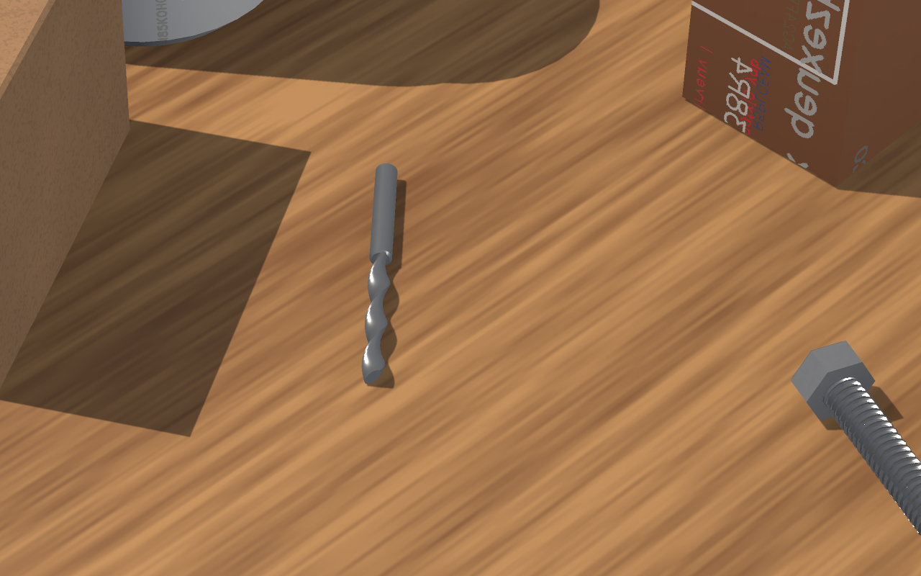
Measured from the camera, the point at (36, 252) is 0.544 m away.
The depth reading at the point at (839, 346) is 0.534 m.
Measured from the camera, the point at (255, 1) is 0.612 m away.
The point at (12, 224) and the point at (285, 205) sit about 0.068 m from each other.
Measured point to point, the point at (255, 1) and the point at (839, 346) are 0.153 m apart.
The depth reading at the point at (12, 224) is 0.527 m.
